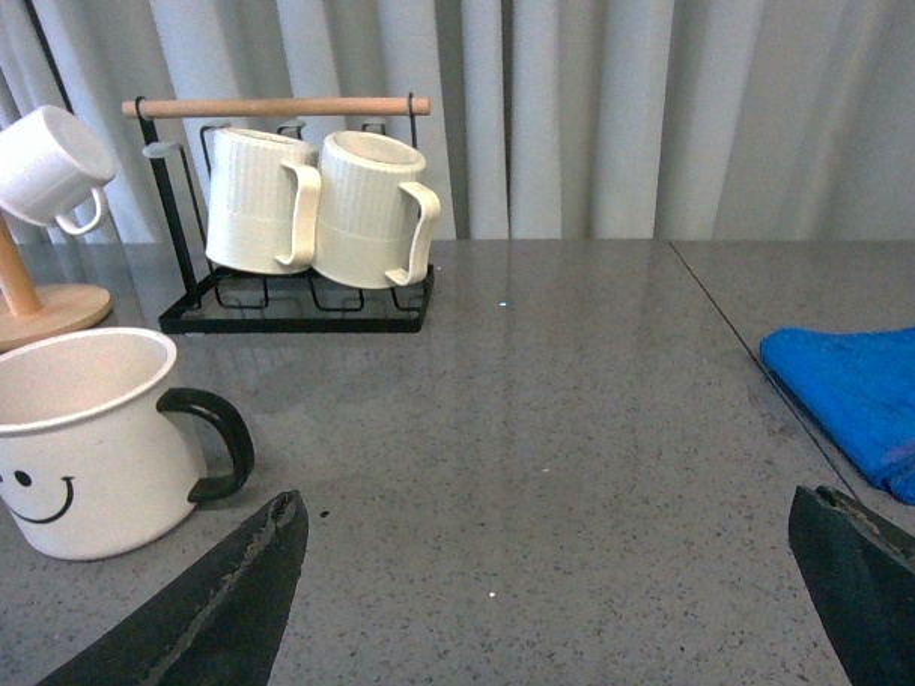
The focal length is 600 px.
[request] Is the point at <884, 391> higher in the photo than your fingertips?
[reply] Yes
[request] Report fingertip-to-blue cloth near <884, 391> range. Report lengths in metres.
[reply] 0.377 meters
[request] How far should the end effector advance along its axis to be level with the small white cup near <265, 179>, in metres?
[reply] 0.369 meters
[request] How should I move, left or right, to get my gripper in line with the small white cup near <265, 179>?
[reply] Left
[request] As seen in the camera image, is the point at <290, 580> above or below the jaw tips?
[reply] Below
